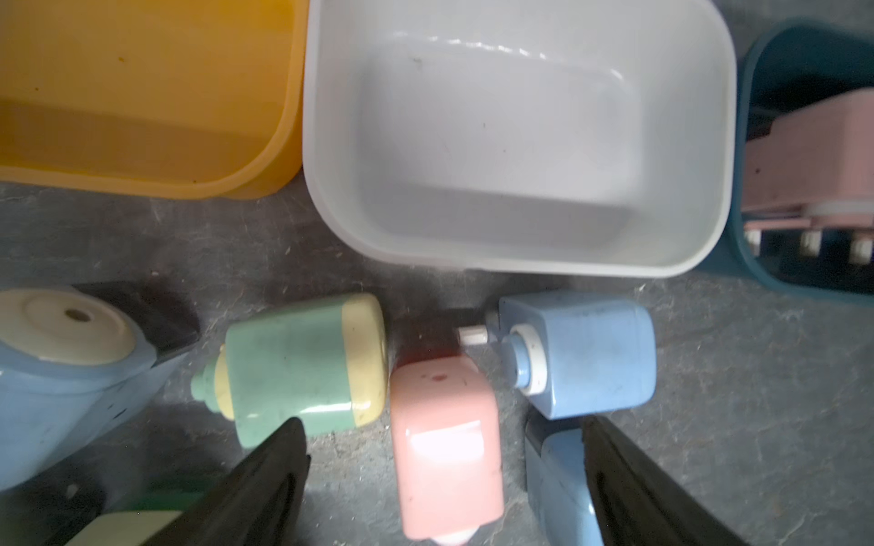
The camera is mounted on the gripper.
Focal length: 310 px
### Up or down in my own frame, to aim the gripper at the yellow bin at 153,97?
up

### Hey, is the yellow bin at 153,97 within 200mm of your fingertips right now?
no

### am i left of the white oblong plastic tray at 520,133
yes

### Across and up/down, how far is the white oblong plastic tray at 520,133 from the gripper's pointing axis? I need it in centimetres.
6.0cm right and 6.7cm up

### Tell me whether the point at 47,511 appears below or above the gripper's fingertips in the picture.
below

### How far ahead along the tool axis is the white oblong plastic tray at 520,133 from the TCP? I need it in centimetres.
roughly 18.1cm

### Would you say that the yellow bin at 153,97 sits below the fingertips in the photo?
no

